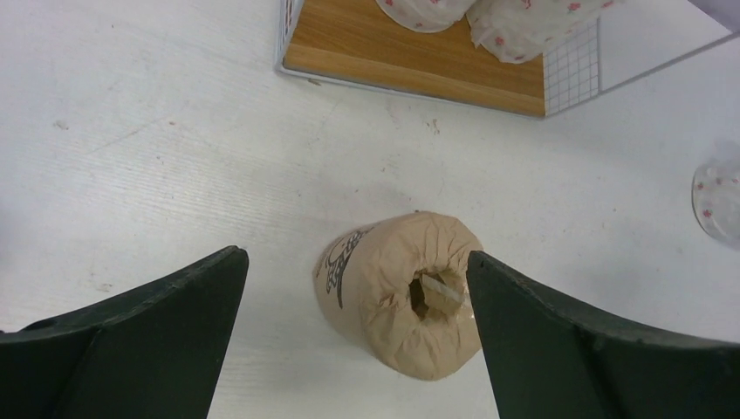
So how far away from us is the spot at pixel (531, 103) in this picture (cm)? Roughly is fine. The depth is 42 cm.
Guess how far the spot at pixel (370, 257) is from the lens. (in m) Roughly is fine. Roughly 0.22 m from the viewpoint.
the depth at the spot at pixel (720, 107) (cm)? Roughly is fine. That's 57 cm.
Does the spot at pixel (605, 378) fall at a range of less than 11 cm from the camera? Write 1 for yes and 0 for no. 1
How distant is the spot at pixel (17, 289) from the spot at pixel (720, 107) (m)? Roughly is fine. About 0.87 m.
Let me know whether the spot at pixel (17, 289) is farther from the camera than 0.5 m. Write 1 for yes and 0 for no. 0
